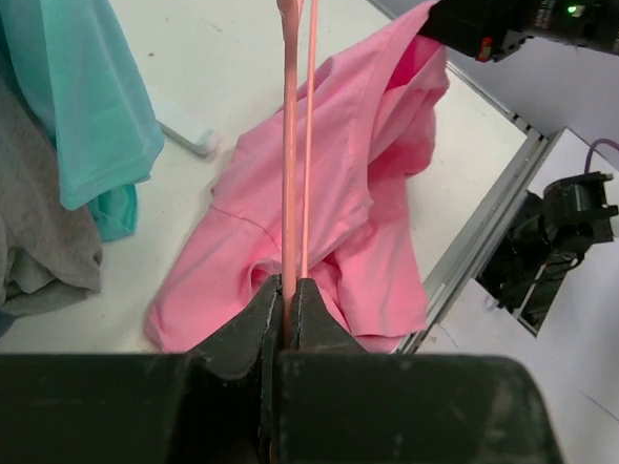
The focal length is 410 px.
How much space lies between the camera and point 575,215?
482mm

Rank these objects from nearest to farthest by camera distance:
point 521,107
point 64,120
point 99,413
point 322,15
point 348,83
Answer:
point 99,413
point 64,120
point 348,83
point 322,15
point 521,107

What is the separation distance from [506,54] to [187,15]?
465 mm

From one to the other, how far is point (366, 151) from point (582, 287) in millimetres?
441

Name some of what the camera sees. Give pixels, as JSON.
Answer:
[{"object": "hanger", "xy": [289, 142]}]

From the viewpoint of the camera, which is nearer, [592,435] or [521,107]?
[592,435]

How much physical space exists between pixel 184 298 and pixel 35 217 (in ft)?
0.537

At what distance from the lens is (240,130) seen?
1.826 ft

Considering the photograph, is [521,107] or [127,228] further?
[521,107]

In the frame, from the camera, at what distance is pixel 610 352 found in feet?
1.934

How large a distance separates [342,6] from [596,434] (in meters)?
0.752

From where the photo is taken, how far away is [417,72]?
417 mm

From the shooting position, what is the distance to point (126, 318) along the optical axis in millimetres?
425

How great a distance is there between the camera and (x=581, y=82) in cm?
68.5

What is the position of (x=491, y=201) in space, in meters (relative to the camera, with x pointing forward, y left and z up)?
(0.639, -0.282, 0.048)

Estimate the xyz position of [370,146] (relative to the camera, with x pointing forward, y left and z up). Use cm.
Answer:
(43.8, -6.4, 9.0)

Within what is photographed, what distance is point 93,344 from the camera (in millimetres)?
406

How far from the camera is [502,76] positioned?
2.460 ft
